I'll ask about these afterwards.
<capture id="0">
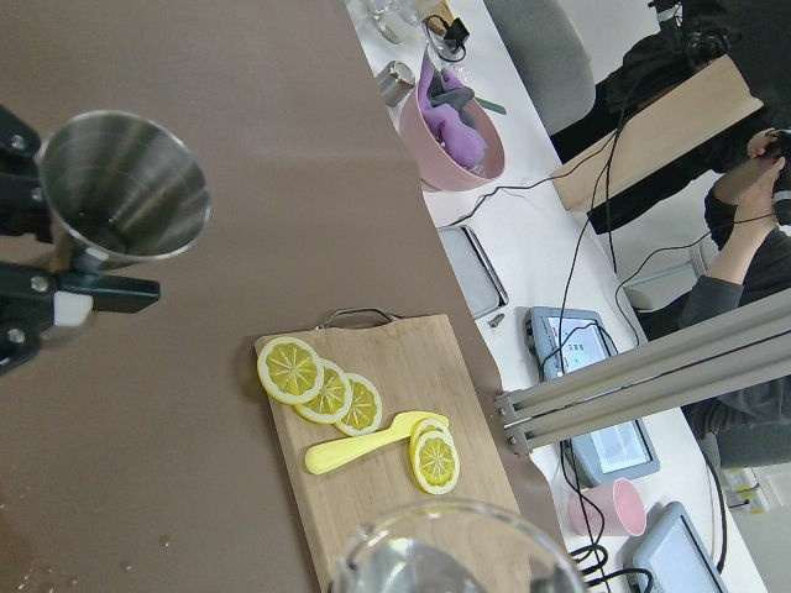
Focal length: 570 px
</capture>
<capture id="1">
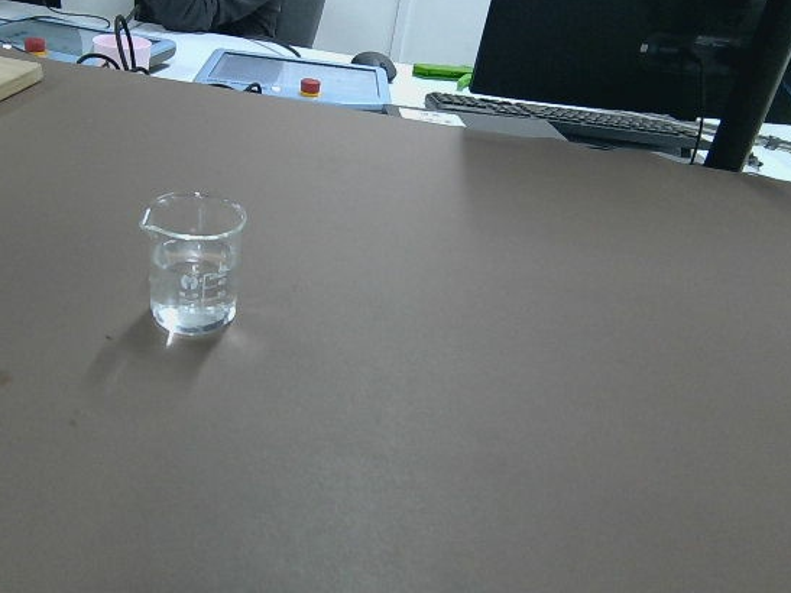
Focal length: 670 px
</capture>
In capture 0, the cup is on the right.
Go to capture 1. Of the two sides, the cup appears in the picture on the left.
